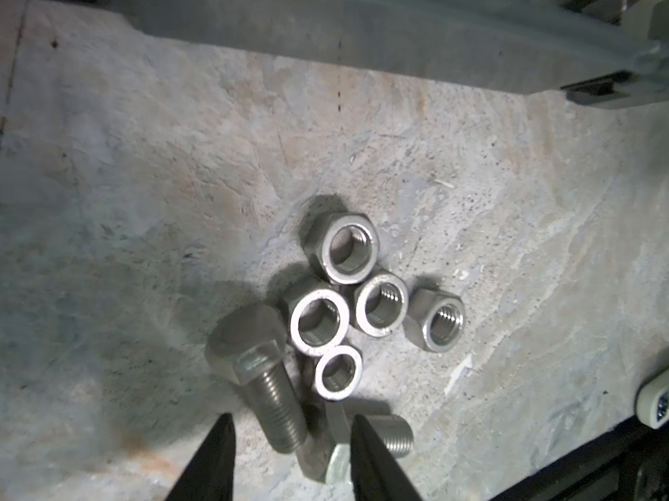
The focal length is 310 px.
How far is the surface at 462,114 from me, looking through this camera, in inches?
about 5.6 in

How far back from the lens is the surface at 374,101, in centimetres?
about 12.2 cm

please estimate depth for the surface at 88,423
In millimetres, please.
about 90 mm

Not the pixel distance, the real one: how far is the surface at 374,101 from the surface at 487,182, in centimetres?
about 6.9 cm

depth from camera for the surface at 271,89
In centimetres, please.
about 10.3 cm

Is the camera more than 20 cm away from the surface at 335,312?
no

